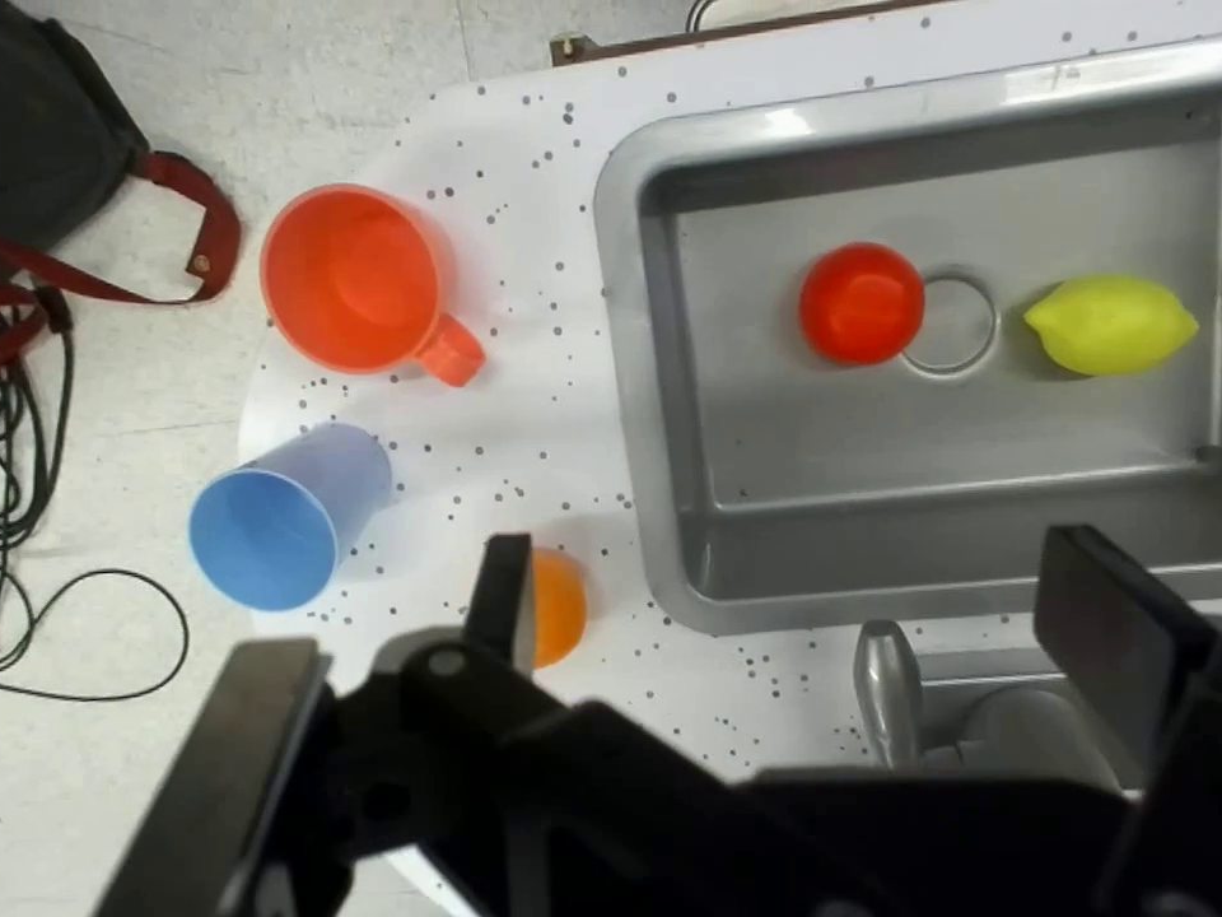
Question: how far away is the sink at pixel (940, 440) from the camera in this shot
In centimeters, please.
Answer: About 38 cm from the camera.

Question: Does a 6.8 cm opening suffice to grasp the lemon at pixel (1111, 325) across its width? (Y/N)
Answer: Y

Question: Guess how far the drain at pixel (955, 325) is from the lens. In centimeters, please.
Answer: Roughly 36 cm from the viewpoint.

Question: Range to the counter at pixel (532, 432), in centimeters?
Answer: Looks like 34 cm.

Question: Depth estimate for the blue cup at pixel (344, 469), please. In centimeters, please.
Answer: Close to 31 cm.

